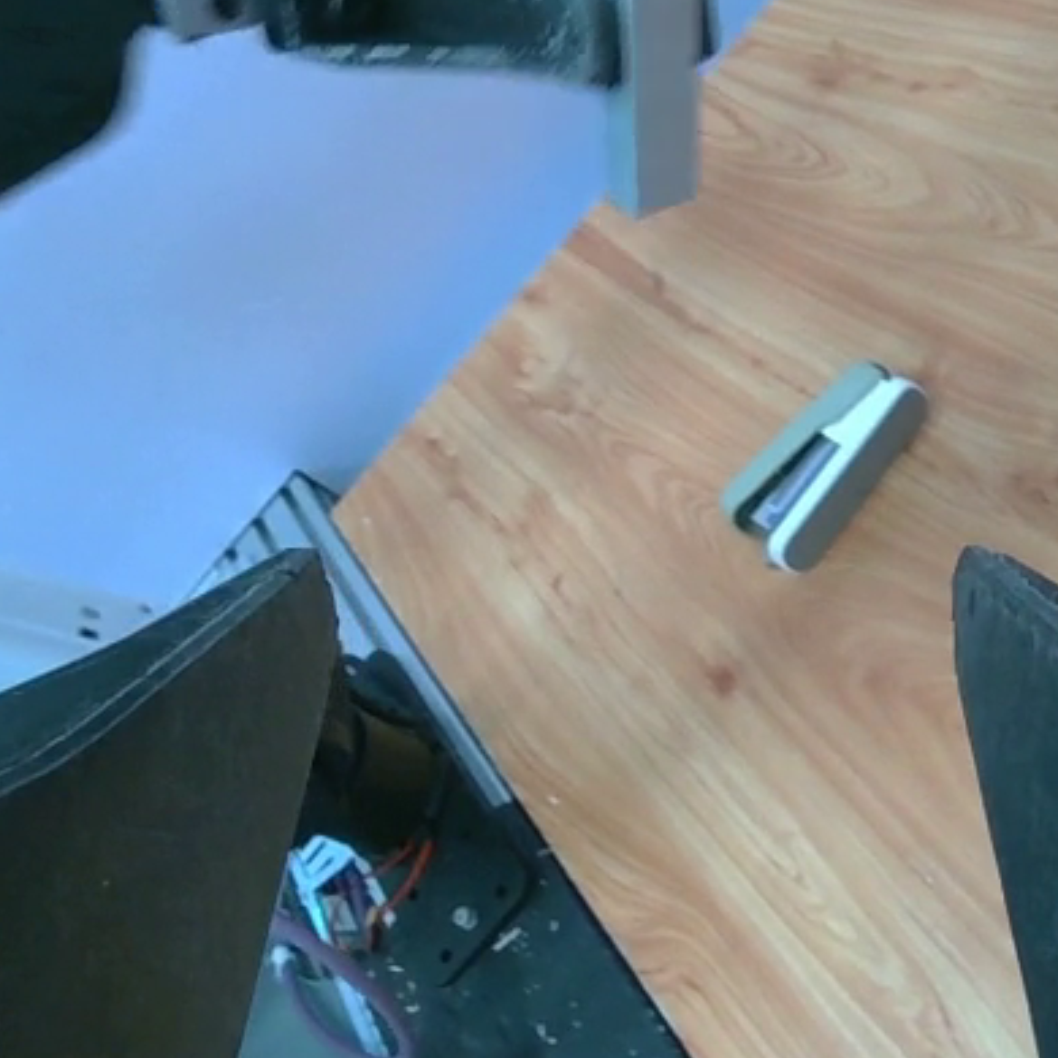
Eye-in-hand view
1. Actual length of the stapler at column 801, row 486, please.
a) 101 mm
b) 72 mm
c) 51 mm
a) 101 mm
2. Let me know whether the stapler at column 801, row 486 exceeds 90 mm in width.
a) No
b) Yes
a) No
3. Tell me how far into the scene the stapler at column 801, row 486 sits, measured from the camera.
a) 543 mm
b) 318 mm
a) 543 mm
